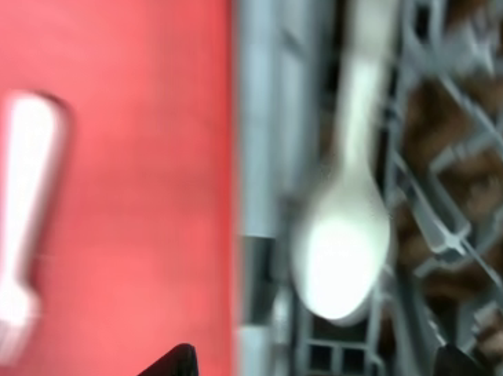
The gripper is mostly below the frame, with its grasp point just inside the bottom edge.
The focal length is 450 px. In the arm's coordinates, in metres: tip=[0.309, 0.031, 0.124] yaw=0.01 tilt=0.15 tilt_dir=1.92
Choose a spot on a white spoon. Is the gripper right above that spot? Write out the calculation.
White spoon: at (347, 218)
Spot straight below the gripper: (326, 243)
Gap right in the picture ~ 0.008 m
Gap up in the picture ~ 0.008 m
Picture right, in the arm's axes = (cos(yaw), sin(yaw)) = (cos(0.01), sin(0.01)) = (1.000, 0.010)
Picture up, in the arm's axes = (-sin(yaw), cos(yaw)) = (-0.010, 1.000)
Move = gap right * picture right + gap up * picture up = 0.008 * (1.000, 0.010) + 0.008 * (-0.010, 1.000) = (0.008, 0.008) m
New position = tip + move = (0.309, 0.031) + (0.008, 0.008) = (0.317, 0.039) m
Length of the move = sqrt(0.008**2 + 0.008**2) = 0.011 m
Lined up (within 0.02 m)? 0.011 < 0.02, so yes
